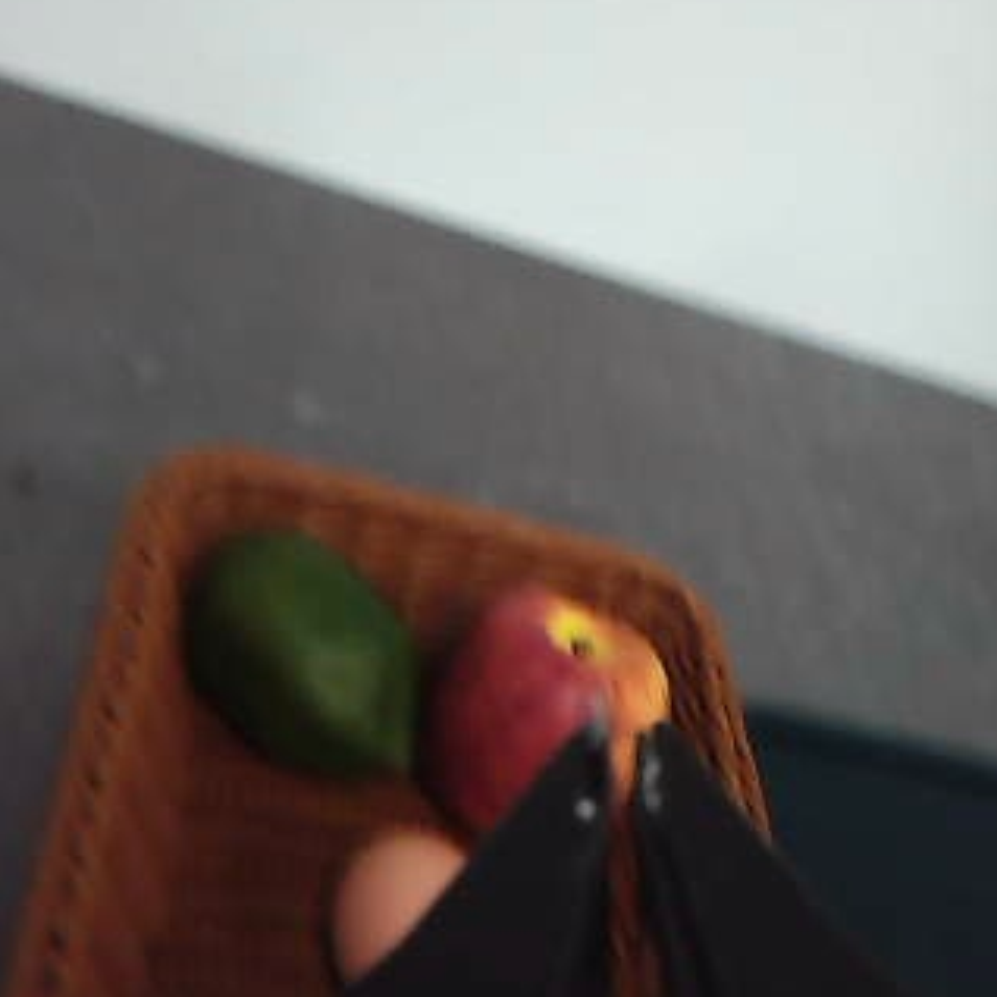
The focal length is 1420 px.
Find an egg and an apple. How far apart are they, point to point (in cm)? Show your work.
Egg: pixel (396, 876), depth ~ 37.3 cm
Apple: pixel (543, 666), depth ~ 41.0 cm
Difference in the image plane ~ 6.0 cm
Depth difference = 41.0 - 37.3 = 3.7 cm
Total distance = sqrt(difference in the image plane**2 + depth difference**2) = sqrt(6.0**2 + 3.7**2) = 7.0 cm
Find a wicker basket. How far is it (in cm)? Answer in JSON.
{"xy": [167, 964], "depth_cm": 36.9}
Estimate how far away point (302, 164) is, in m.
0.732
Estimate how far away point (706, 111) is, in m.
0.742
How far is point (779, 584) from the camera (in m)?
0.634
